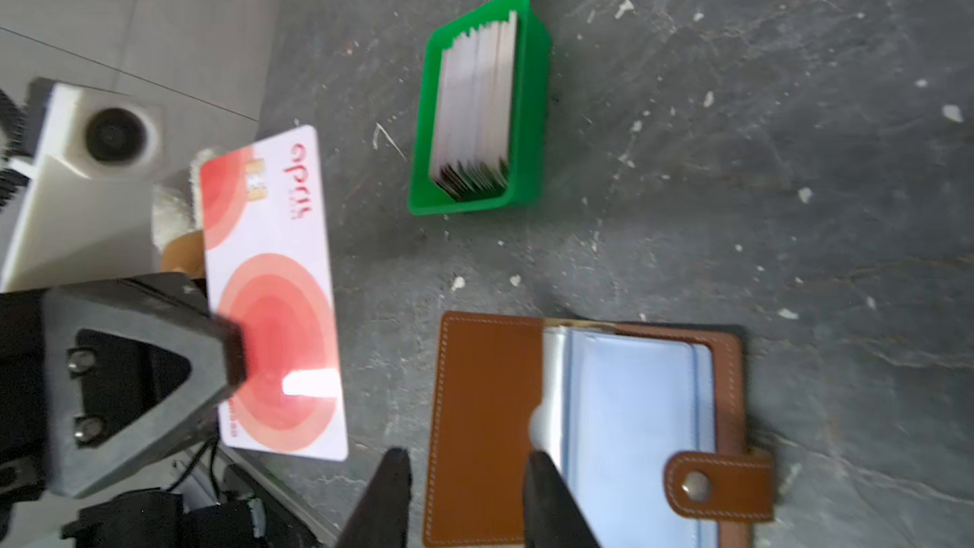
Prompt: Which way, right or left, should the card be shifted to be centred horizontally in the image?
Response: right

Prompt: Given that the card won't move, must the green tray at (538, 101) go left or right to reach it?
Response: left

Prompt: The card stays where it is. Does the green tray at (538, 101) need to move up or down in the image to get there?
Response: down

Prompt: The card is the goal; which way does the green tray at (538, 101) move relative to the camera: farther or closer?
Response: closer

